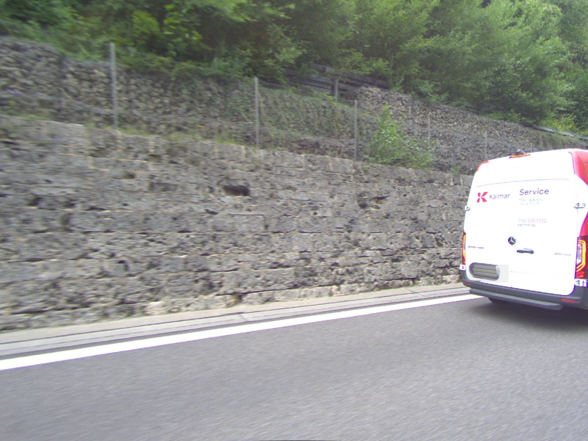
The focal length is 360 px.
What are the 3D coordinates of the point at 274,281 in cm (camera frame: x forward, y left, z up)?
(645, 35, -104)

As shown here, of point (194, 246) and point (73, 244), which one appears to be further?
point (194, 246)

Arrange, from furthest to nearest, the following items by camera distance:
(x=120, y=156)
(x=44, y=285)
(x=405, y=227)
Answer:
(x=405, y=227) > (x=120, y=156) > (x=44, y=285)

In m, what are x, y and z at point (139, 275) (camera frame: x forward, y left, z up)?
(5.45, 2.30, -0.78)

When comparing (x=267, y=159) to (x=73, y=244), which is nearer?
(x=73, y=244)

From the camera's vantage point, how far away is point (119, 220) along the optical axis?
547cm

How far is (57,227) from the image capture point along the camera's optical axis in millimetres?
5086

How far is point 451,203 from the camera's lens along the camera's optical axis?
5210 millimetres

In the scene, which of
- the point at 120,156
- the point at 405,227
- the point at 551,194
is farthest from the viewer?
the point at 405,227

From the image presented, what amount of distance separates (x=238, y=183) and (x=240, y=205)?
0.43 meters

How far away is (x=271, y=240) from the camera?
6590 millimetres

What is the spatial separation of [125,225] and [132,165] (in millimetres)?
952

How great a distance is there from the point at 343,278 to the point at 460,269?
8.57ft

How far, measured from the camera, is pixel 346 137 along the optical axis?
9225 millimetres

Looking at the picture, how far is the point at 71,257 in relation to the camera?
5042 mm

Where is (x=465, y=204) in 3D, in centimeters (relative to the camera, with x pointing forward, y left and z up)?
(505, -241, 21)

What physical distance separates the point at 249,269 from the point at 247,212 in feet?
3.21

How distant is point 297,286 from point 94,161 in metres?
3.83

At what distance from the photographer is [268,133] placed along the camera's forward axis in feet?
25.4

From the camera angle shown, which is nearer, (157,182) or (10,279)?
(10,279)

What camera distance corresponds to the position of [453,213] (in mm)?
5174

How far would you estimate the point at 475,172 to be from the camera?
498cm

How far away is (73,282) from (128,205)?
1.28 meters
